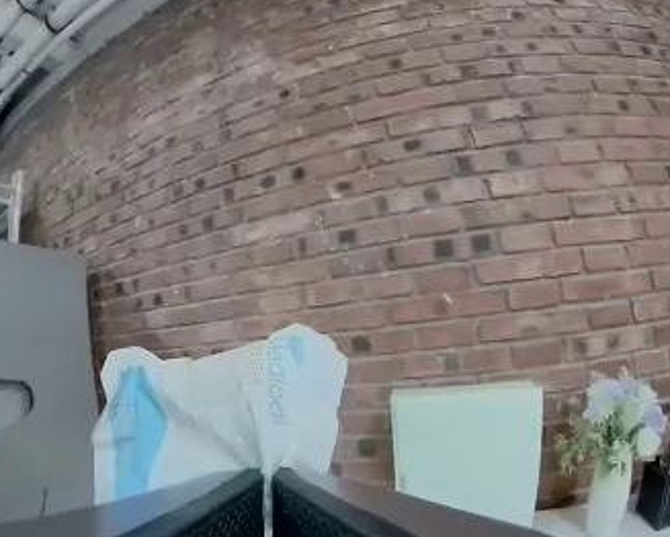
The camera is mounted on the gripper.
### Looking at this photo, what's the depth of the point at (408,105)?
70.0 centimetres

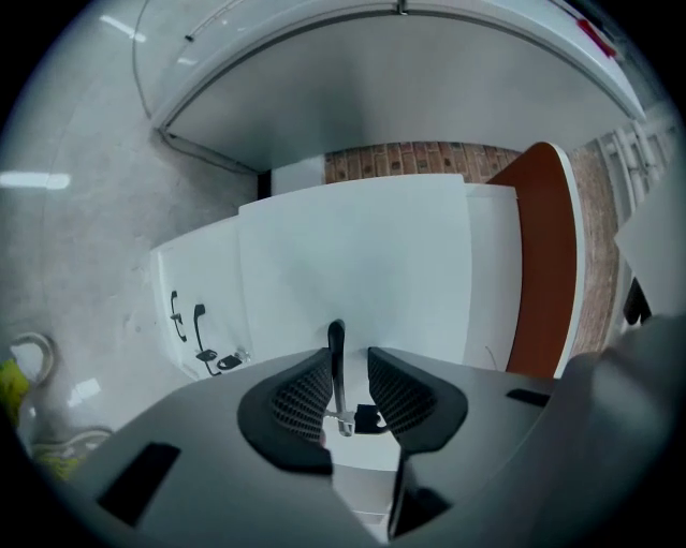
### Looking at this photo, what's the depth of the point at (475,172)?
50.1 centimetres

